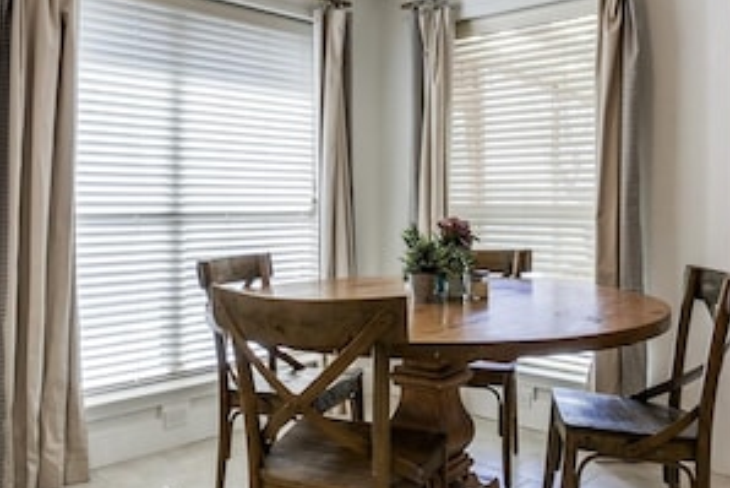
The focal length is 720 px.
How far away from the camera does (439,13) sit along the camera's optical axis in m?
4.02

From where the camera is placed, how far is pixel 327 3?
13.3 ft

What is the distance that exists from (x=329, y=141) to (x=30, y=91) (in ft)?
5.57

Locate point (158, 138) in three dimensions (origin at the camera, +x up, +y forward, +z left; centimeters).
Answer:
(51, 339, 100)

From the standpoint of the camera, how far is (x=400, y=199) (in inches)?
173

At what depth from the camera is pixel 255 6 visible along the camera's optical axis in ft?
12.3

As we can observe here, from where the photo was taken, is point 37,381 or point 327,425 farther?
point 37,381

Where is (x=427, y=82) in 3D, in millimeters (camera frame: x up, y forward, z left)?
(930, 4095, -344)

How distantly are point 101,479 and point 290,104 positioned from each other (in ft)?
6.98

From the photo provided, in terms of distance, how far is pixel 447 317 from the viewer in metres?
2.23

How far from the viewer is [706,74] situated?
3231 millimetres

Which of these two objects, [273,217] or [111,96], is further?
[273,217]

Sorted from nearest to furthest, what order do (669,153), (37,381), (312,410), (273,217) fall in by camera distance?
1. (312,410)
2. (37,381)
3. (669,153)
4. (273,217)

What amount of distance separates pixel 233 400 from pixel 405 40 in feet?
7.97

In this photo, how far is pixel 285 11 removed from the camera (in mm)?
3891

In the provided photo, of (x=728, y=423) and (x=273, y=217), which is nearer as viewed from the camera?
(x=728, y=423)

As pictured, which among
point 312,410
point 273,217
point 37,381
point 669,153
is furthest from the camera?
point 273,217

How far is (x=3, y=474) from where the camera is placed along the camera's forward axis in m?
2.75

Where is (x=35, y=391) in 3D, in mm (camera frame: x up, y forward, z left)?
(-576, 2825, 1311)

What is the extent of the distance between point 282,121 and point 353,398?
175cm

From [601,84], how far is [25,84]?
2.53 meters

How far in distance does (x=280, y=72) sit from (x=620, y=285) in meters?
2.06

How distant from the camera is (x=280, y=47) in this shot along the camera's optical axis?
3925 millimetres
